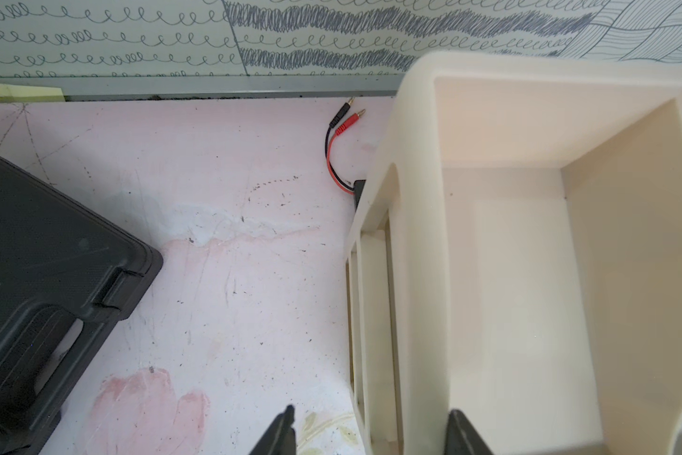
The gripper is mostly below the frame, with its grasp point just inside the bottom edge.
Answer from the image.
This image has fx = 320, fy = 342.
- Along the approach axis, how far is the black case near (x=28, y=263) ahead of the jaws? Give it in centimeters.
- ~16.8 centimetres
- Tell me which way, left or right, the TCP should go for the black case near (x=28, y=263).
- Left
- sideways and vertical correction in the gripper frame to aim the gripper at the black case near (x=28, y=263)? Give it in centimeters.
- Left: 28.2 centimetres; down: 3.8 centimetres
